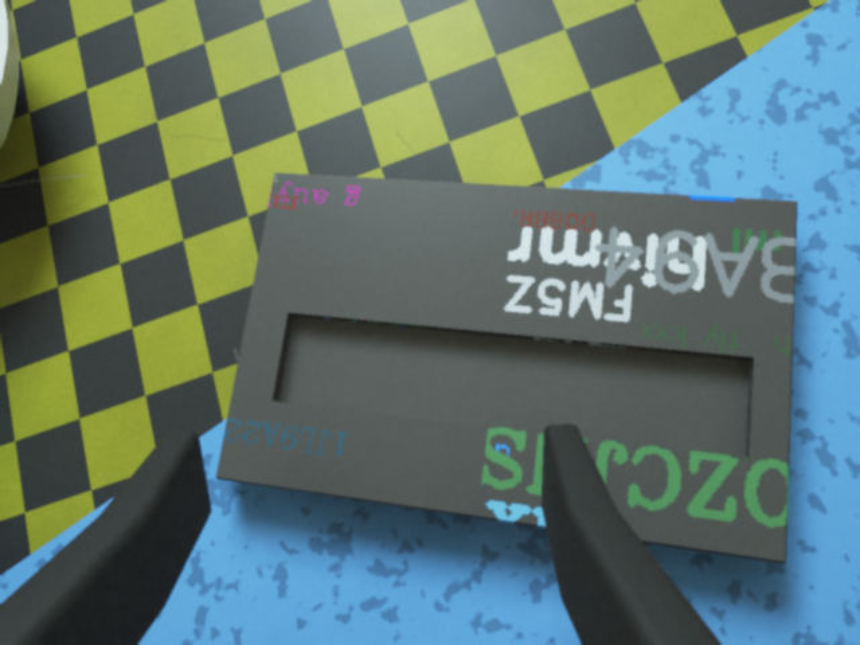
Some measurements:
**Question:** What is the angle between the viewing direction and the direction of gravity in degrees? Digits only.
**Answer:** 17

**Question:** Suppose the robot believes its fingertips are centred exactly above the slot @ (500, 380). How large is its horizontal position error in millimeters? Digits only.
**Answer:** 31

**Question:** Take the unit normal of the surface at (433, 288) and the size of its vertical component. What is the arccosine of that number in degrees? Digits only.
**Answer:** 0

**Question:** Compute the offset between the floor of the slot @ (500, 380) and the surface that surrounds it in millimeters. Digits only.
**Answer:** 4

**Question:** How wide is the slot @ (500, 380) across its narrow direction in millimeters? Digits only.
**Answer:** 21

